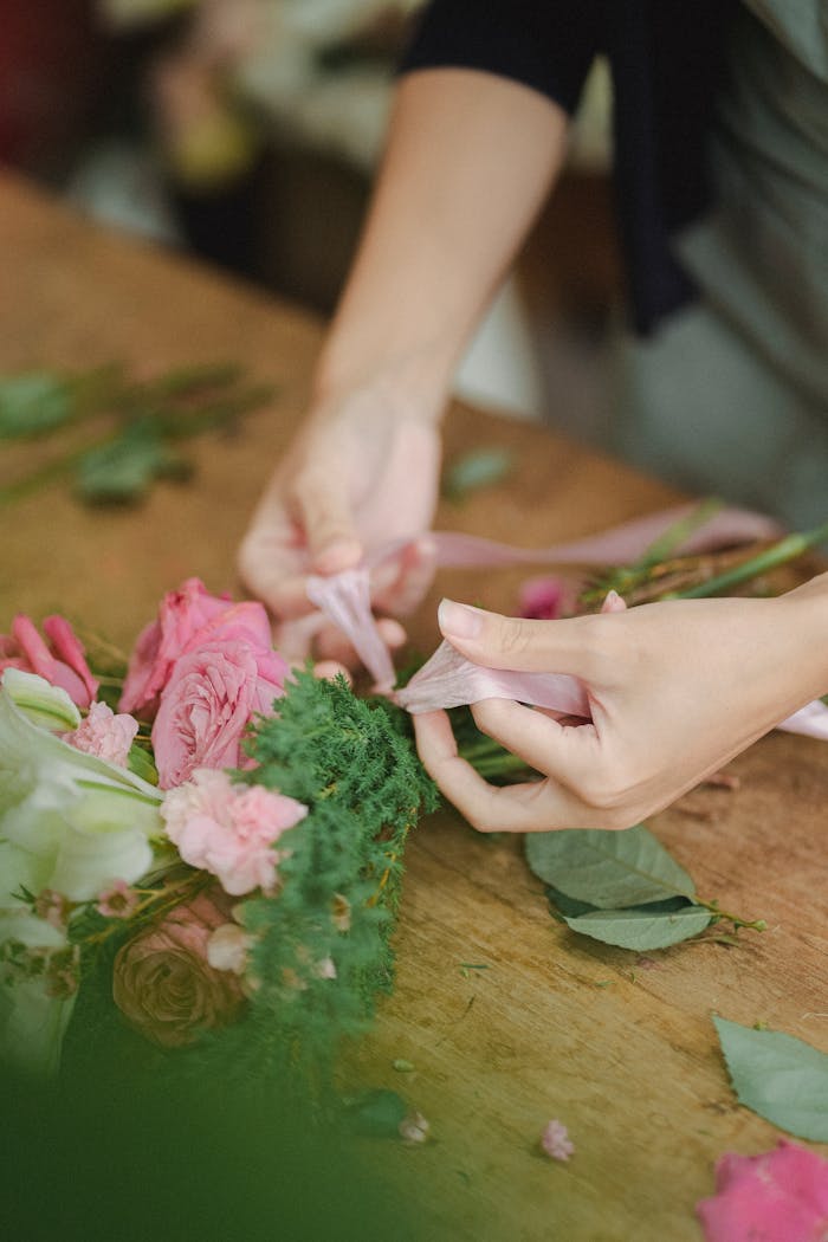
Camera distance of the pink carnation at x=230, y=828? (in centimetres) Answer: 61
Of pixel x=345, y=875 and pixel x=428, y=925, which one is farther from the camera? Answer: pixel x=428, y=925
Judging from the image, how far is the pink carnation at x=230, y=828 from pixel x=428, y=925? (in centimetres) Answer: 13
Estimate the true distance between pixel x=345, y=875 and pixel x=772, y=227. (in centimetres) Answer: 45
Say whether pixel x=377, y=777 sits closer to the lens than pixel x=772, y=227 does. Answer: Yep.
